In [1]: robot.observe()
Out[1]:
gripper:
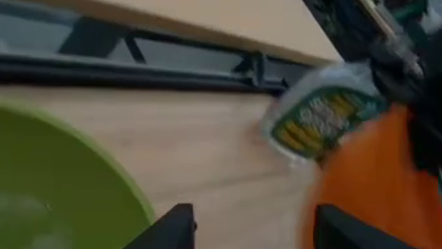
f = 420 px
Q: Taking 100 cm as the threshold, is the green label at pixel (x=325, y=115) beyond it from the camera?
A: no
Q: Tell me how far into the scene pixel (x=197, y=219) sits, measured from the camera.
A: roughly 42.2 cm
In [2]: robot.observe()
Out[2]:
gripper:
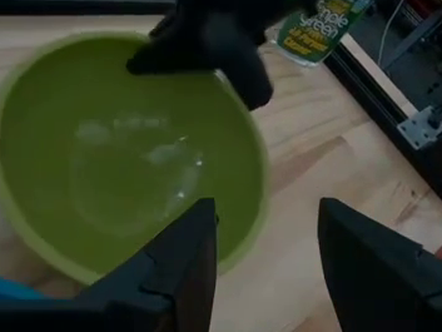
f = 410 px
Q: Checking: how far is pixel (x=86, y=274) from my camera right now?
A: roughly 21.5 cm
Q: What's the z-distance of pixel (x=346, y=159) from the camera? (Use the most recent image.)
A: roughly 56.7 cm
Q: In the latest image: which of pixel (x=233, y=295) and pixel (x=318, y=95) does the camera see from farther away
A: pixel (x=318, y=95)
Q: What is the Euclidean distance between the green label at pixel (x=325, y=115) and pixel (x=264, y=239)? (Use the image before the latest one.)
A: roughly 19.9 cm
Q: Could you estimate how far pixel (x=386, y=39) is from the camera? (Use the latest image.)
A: roughly 354.8 cm
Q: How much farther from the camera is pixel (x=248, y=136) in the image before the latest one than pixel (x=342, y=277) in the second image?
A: 50.1 cm
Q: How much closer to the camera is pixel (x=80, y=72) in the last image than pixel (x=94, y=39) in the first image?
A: 16.6 cm
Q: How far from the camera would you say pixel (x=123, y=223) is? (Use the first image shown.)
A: roughly 27.6 cm
